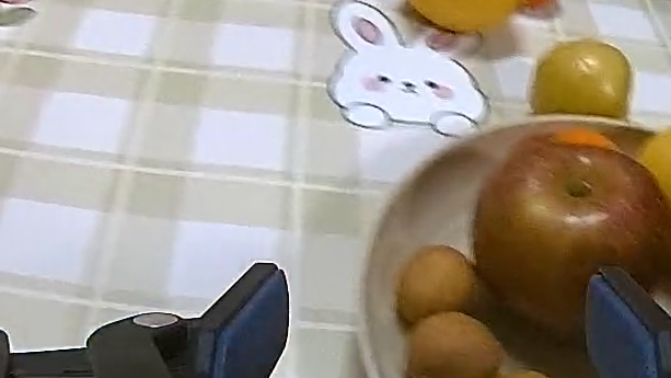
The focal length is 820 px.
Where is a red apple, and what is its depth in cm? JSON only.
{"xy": [570, 230], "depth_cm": 23.8}
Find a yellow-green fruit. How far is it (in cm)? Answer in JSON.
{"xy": [581, 79], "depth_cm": 34.0}
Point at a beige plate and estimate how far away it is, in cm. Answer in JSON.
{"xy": [386, 258], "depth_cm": 26.5}
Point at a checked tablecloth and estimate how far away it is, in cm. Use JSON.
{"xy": [67, 115], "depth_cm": 31.0}
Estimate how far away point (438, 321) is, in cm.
24.0
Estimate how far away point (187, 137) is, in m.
0.317
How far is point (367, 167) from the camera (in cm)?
32.6
